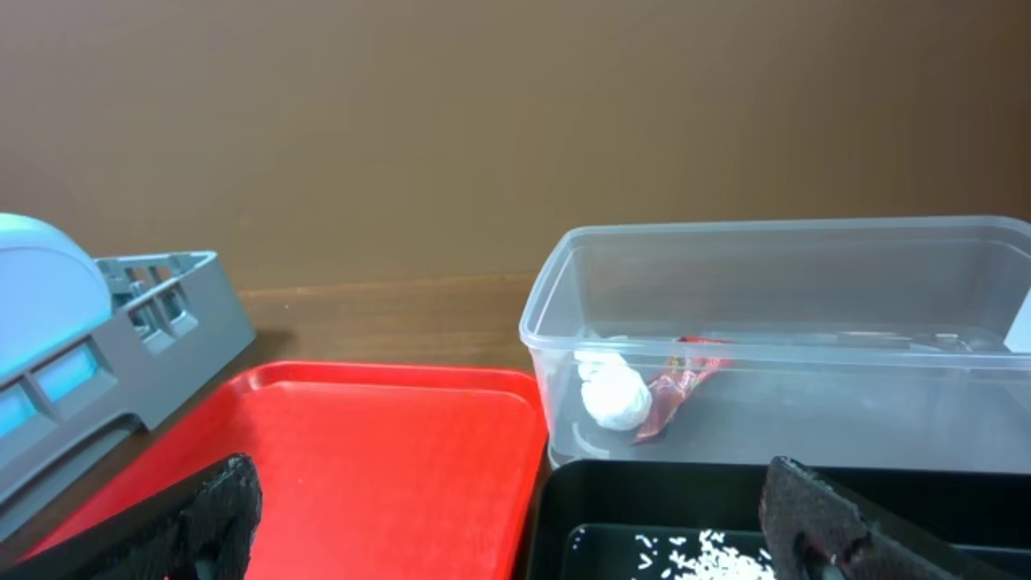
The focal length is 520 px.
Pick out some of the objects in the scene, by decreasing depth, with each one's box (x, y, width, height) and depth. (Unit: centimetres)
gray dish rack: [0, 251, 255, 289]; 48.2 cm
clear plastic bin: [520, 218, 511, 254]; 39.9 cm
red tray: [35, 362, 511, 218]; 36.6 cm
light blue plate: [0, 213, 111, 224]; 36.5 cm
black tray: [528, 461, 503, 119]; 29.9 cm
red plastic wrapper: [635, 337, 95, 106]; 28.5 cm

